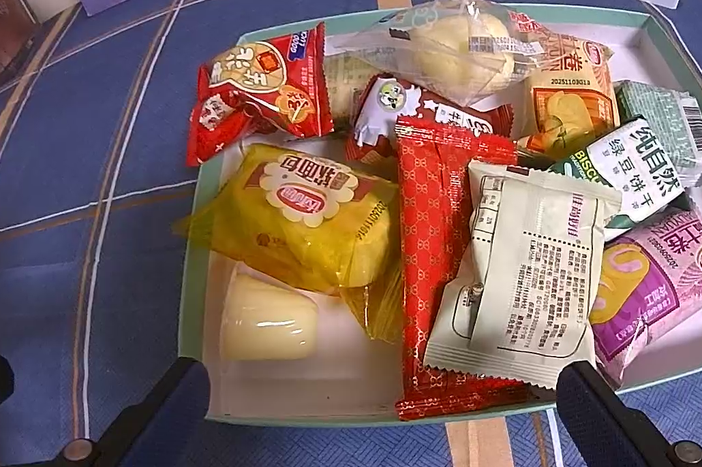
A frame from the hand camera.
Ranking the objects by how close they appear to the image's bottom edge, closest first, does the yellow bread packet at (303, 228) rank above the jelly cup?
no
Which of the jelly cup or the yellow bread packet at (303, 228) leaves more empty space between itself and the top of the image?
the jelly cup
A tool is carried from the jelly cup straight over to the pale green packet at (529, 270). Does it head right or left in the picture?
right
Copying the photo's arrangement of the long red packet at (440, 263) and the jelly cup onto a shelf, which side would the long red packet at (440, 263) occupy, left or right?
right
In the camera image, which way does the gripper travel when it goes straight from the long red packet at (440, 263) over to the yellow bread packet at (303, 228): right or left?
left
